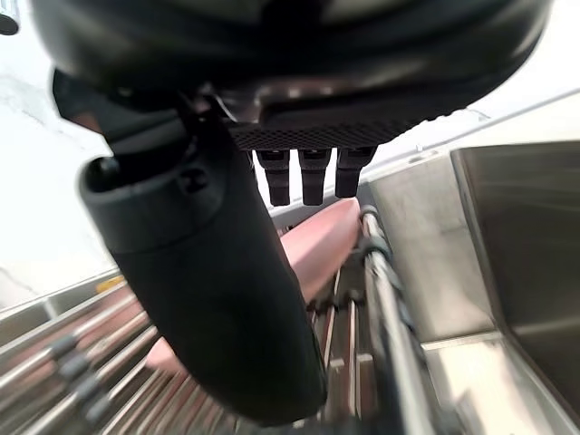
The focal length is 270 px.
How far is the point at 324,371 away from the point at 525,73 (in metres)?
0.464

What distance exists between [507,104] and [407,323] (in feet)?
1.343

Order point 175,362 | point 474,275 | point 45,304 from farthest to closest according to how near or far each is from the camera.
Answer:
point 45,304 > point 474,275 > point 175,362

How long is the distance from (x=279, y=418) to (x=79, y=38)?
89 mm

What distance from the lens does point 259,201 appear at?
60 mm

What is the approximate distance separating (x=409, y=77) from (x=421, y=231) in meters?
0.261

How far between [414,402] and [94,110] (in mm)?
101

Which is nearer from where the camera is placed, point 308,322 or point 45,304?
point 308,322

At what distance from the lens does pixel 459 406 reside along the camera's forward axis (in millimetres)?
233

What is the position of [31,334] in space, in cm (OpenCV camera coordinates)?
(-18.3, 7.8, 18.8)

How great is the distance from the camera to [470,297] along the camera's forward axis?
28.1 cm

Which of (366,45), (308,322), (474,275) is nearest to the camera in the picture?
(366,45)

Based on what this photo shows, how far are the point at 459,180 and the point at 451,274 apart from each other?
96 millimetres

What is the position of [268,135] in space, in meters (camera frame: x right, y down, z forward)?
(-0.007, -0.022, 0.070)

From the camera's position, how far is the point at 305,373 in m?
0.070

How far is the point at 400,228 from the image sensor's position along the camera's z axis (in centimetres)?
28.6

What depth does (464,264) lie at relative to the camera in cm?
27.6

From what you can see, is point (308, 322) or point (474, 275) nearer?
point (308, 322)

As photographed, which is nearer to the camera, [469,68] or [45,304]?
[469,68]

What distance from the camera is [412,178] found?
0.896 feet

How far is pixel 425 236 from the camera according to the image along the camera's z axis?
281 millimetres

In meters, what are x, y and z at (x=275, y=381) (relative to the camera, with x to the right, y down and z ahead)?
(-0.005, 0.038, 0.066)

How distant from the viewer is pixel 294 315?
0.066 metres
